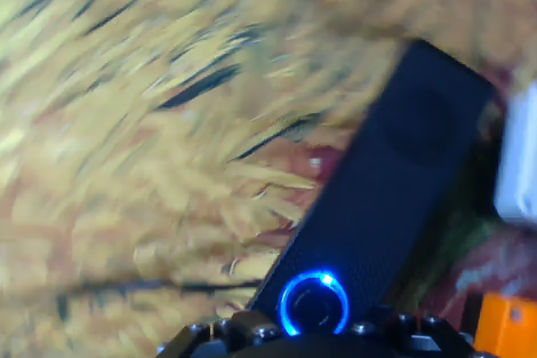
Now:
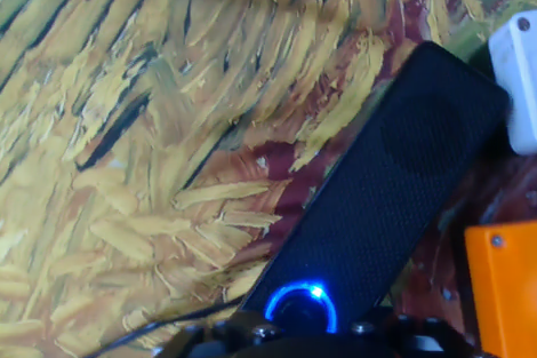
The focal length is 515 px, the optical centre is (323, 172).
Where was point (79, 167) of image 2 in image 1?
[153, 107]
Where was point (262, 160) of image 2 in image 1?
[316, 161]
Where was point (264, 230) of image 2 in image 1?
[293, 223]
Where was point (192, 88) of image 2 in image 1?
[277, 76]
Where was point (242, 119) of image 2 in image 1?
[313, 118]
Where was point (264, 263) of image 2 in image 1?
[279, 251]
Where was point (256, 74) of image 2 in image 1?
[338, 82]
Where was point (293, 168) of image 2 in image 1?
hidden
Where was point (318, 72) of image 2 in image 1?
hidden
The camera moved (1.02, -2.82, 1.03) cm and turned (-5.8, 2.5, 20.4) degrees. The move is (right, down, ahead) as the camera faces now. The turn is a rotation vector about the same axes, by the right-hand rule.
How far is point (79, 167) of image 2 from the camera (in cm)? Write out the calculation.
In image 1: (153, 107)
Lens distortion: small
Without the rotation = (153, 107) rotated by (5.8, -2.5, -20.4) degrees = (104, 123)
Disparity in y = 123 − 167 = -44 px
Pixels from centre = 123 − 172 = -49 px
Depth = (focal length × move down − pixels from centre × move ahead) ÷ disparity = (515 × (-2.82) − (-49) × 1.03) ÷ (-44) = (-1452.3 − (-50.47)) ÷ (-44) = -1401.83 ÷ (-44) = 31.9 cm
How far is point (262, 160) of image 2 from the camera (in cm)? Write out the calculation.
In image 1: (316, 161)
Lens distortion: small
Without the rotation = (316, 161) rotated by (5.8, -2.5, -20.4) degrees = (281, 117)
Disparity in y = 117 − 160 = -43 px
Pixels from centre = 117 − 172 = -55 px
Depth = (focal length × move down − pixels from centre × move ahead) ÷ disparity = (515 × (-2.82) − (-55) × 1.03) ÷ (-43) = (-1452.3 − (-56.65)) ÷ (-43) = -1395.65 ÷ (-43) = 32.5 cm
